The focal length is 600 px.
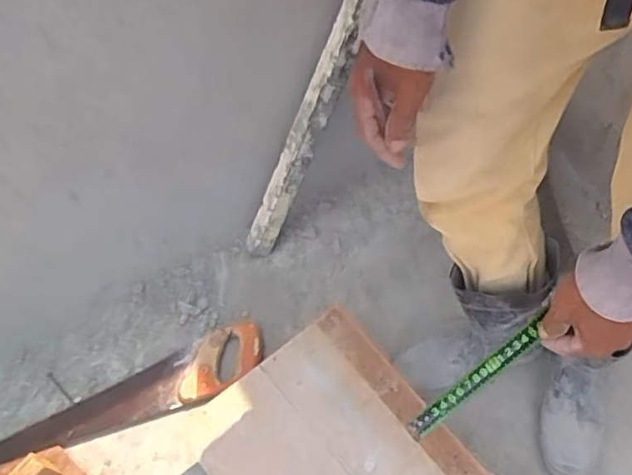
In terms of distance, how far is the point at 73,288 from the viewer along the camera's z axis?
1077 millimetres

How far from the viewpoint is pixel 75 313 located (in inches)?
43.39

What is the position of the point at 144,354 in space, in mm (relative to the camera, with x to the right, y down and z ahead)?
(-285, 204, 1058)

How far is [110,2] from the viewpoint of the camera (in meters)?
0.82

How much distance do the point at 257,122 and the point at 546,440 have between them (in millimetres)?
685

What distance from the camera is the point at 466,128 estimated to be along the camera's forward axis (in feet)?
1.92

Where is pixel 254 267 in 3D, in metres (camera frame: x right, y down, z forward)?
(-0.107, 0.060, 1.139)

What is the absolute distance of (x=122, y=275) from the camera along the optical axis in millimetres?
1117

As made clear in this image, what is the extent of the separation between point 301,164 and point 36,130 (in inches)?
14.60

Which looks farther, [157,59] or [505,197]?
[157,59]

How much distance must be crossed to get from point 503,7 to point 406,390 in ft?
1.73

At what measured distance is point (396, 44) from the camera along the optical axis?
0.49m

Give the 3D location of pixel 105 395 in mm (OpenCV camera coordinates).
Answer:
(-340, 266, 1023)

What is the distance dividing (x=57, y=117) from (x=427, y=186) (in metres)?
0.51

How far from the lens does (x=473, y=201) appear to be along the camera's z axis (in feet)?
2.13

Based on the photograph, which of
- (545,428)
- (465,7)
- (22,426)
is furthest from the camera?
(22,426)

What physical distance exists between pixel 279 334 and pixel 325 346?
0.17 meters

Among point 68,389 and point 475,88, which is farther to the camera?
point 68,389

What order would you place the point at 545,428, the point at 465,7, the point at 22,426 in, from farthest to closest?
the point at 22,426 > the point at 545,428 > the point at 465,7

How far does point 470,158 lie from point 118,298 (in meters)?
0.74

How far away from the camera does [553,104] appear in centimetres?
60.2

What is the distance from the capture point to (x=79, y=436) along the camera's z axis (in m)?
0.98

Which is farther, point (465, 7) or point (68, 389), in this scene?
point (68, 389)
